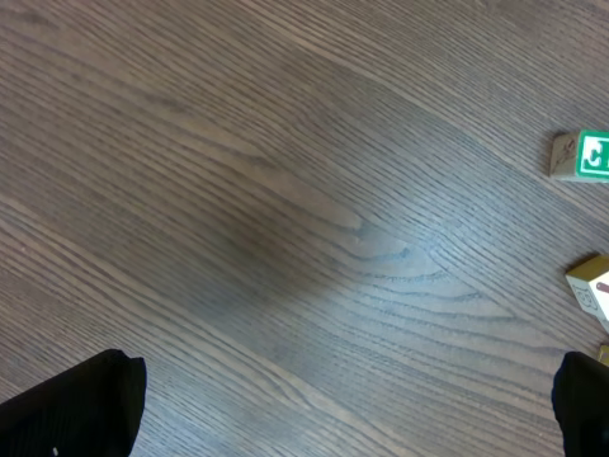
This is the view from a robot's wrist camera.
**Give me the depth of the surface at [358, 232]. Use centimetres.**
29.5 cm

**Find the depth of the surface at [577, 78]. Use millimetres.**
280 mm

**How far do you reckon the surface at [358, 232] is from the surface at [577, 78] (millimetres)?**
193 mm

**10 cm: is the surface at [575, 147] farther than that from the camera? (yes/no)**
Yes

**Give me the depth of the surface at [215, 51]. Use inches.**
11.5 in

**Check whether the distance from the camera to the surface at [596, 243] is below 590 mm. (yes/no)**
Yes

